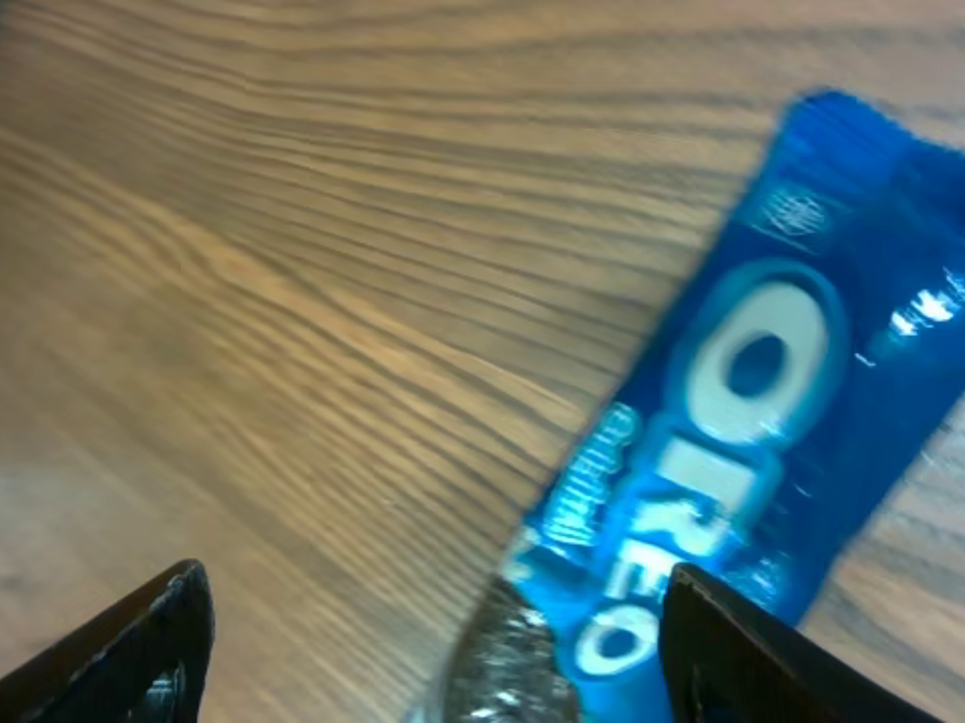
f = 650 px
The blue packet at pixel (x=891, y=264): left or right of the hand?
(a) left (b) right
(b) right
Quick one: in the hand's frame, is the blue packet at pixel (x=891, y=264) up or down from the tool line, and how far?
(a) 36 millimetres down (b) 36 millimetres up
(b) 36 millimetres up
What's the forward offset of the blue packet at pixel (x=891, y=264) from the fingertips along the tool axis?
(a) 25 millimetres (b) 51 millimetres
(b) 51 millimetres
